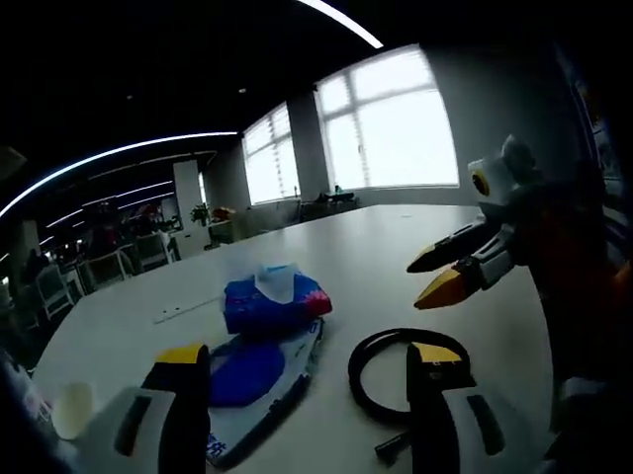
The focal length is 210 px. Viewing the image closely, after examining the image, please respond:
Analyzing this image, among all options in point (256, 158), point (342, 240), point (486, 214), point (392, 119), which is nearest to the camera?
point (486, 214)

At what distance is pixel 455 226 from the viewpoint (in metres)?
0.735

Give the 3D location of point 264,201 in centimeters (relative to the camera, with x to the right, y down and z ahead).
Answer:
(-97.8, -92.2, 391.1)

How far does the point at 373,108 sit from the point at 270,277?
8.182 feet

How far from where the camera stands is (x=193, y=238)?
9.050ft

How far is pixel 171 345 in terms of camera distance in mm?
254

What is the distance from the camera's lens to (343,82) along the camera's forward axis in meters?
2.066

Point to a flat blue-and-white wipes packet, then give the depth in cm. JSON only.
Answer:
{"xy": [259, 380], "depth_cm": 17.5}

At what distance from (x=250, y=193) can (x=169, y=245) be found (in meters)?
2.279

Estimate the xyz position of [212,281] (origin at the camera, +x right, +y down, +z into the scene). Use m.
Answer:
(-0.282, 0.089, 0.521)

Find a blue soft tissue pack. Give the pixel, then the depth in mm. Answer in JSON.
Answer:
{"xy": [272, 301], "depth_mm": 247}

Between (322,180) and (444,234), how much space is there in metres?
2.296

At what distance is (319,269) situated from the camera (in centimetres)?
51.3

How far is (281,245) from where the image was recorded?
0.834 m

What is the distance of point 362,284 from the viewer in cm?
39.9

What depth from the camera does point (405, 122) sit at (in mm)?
1781

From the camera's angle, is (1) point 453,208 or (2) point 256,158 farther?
(2) point 256,158

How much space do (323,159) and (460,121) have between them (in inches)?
70.80

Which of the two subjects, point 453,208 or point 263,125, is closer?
point 453,208
